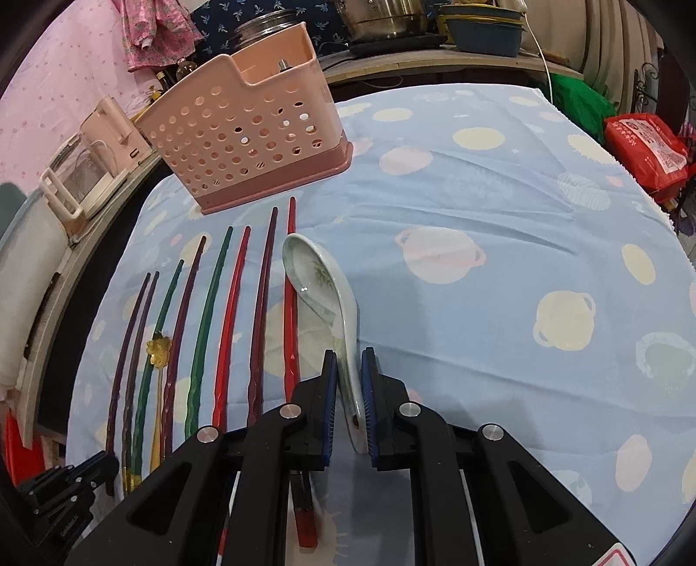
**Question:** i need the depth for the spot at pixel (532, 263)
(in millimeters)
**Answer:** 126

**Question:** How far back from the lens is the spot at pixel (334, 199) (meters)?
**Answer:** 0.204

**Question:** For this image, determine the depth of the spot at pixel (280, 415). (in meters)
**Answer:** 0.071

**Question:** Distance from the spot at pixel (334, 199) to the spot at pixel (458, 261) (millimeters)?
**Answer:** 111

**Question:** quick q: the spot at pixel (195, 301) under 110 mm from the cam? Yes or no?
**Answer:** no

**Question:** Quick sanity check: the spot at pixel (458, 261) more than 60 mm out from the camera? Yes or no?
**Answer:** yes

